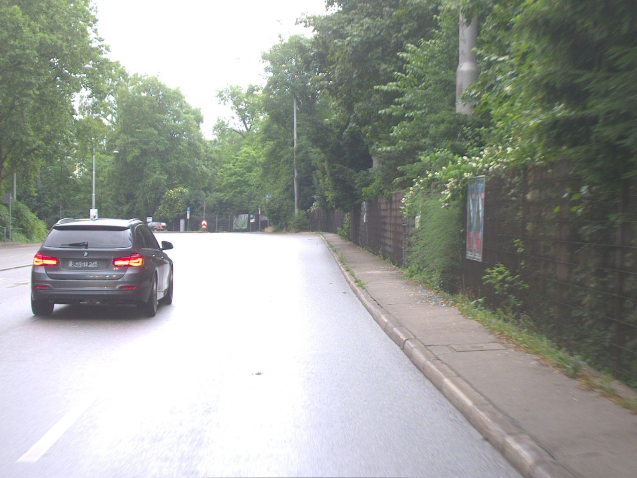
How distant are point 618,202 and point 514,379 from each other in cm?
188

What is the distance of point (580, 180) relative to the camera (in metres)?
13.3

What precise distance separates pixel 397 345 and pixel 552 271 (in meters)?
2.40

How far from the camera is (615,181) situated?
10.9 metres

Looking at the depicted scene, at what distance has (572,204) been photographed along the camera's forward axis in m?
13.4

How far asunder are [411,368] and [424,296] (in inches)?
340

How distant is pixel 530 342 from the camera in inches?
536

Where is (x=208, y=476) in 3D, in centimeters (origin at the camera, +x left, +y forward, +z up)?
(65, 809, -140)

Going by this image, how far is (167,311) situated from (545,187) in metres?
7.76

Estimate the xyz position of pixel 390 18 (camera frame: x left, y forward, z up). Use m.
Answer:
(-2.08, 39.57, 6.35)

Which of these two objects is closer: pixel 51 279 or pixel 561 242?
pixel 561 242

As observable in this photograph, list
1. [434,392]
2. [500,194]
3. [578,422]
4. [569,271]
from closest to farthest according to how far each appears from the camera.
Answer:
[578,422], [434,392], [569,271], [500,194]

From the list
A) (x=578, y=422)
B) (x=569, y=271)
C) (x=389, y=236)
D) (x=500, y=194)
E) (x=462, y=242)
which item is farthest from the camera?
(x=389, y=236)

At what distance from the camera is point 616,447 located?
822 cm

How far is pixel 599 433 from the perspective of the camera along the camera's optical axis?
8.70 metres

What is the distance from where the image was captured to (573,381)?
11121 mm

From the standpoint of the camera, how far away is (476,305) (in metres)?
18.2

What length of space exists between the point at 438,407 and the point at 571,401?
4.25 feet

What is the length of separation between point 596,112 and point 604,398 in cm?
244

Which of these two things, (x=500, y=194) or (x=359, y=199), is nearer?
(x=500, y=194)

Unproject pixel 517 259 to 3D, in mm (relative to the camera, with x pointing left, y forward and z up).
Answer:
(-2471, 16965, -248)

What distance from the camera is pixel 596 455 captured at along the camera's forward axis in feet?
26.3

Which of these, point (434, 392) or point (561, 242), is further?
point (561, 242)
